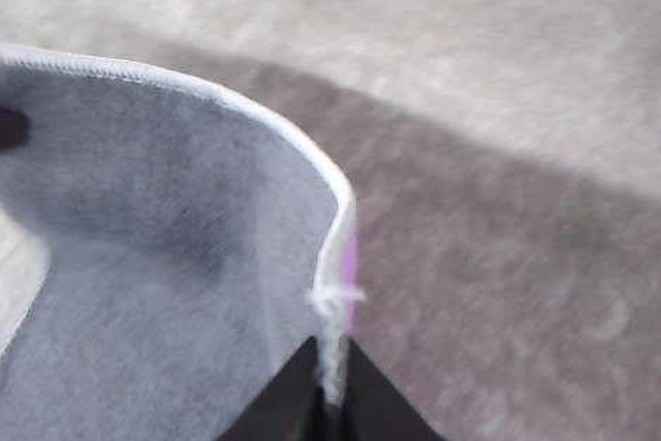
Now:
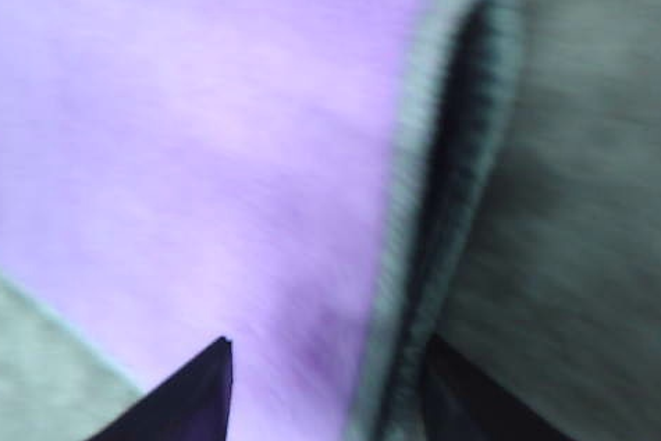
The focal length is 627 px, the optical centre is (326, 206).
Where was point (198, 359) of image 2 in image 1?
on the gripper
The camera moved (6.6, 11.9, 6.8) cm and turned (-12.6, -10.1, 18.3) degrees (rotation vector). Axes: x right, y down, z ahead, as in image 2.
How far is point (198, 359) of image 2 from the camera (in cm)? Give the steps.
Match in image 1: it moves with the camera, so can't triangulate
Depth by eye ~ 11.3 cm
